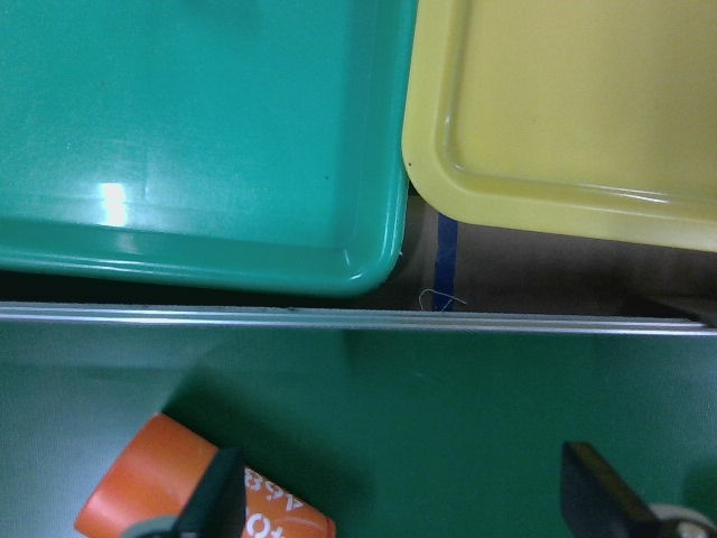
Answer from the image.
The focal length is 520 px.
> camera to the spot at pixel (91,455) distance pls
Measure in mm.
202
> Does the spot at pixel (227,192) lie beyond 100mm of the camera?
yes
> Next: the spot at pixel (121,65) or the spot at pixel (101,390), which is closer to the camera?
spot at pixel (101,390)
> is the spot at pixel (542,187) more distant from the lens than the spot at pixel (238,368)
yes
